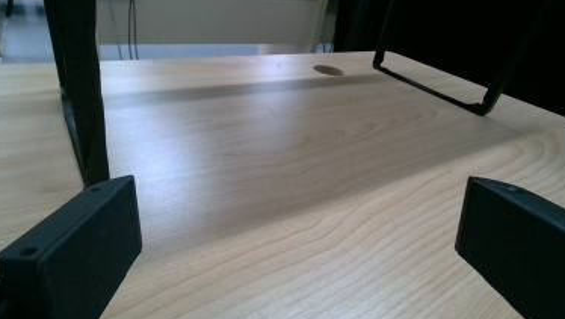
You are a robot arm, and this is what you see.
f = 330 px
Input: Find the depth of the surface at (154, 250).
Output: Roughly 171 millimetres from the viewpoint.
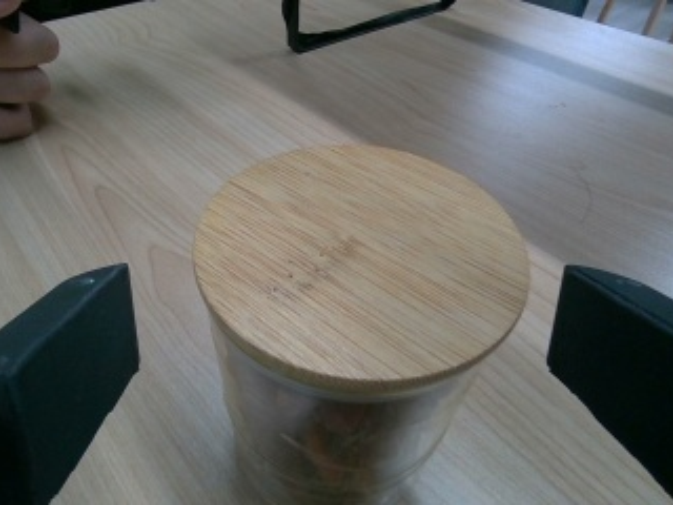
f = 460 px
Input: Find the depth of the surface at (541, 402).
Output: Roughly 176 millimetres from the viewpoint.
